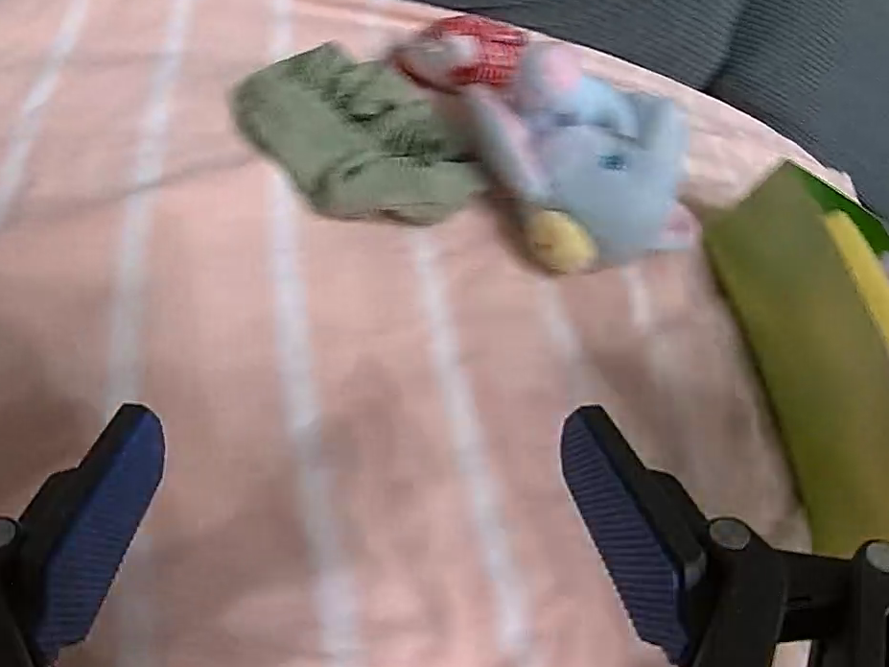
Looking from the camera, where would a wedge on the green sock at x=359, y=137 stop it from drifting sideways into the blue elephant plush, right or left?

right

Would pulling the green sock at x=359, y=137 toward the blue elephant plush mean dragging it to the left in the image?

no

